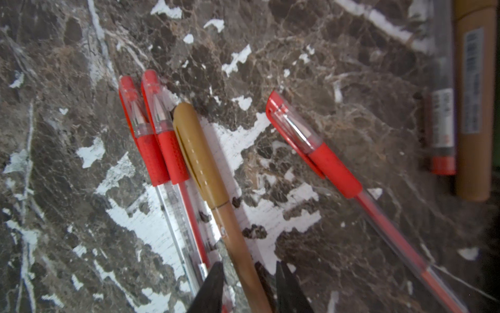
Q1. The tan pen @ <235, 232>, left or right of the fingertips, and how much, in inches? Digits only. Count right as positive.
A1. -0.5

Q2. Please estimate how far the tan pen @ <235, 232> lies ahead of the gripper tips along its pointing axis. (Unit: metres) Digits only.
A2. 0.010

